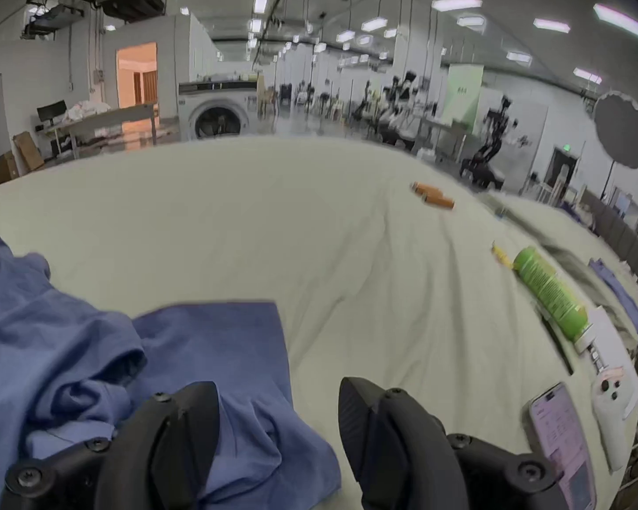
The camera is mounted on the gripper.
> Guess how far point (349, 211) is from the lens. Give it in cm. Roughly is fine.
38cm.
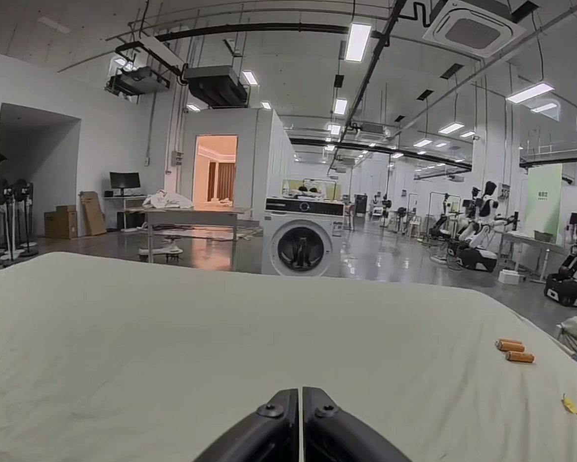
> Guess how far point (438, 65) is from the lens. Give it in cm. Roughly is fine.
645cm.
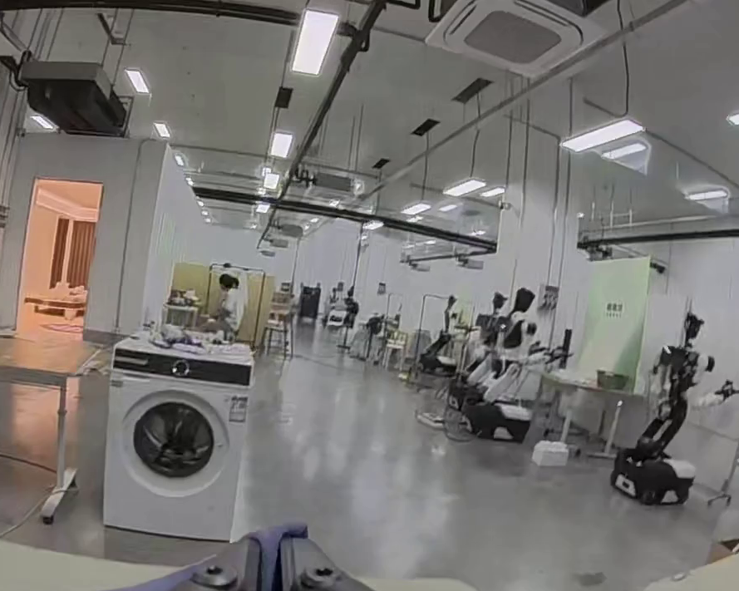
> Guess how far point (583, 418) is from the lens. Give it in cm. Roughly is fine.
559cm.
